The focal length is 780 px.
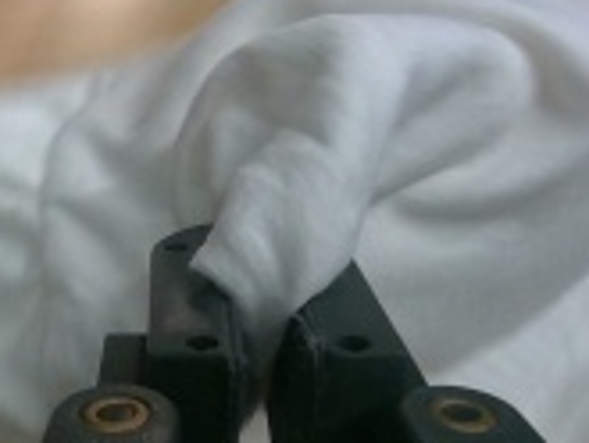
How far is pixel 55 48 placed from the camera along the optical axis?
0.373 metres

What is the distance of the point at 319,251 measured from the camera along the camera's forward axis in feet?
0.326

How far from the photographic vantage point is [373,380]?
8.1 cm

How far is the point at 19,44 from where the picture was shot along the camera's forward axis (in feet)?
1.190

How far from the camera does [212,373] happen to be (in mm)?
79

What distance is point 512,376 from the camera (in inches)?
11.98

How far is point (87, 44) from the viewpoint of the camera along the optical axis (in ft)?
1.262
